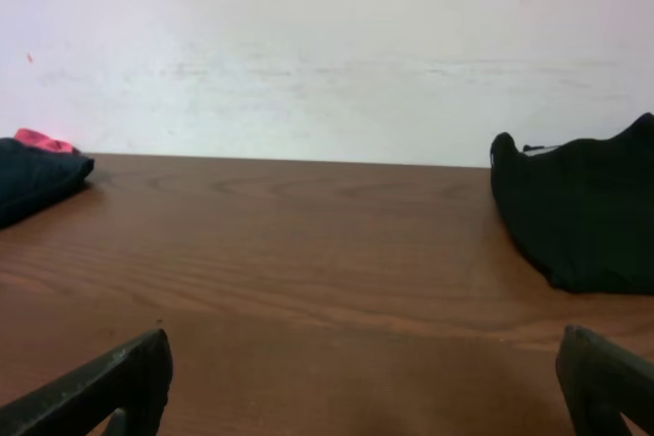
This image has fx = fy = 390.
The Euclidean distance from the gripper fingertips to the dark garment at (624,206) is 43.7 centimeters.
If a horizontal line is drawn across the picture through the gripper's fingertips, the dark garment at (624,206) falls above it.
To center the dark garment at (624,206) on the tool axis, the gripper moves 28.3 centimeters to the right and 9.4 centimeters down.
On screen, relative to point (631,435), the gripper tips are higher.
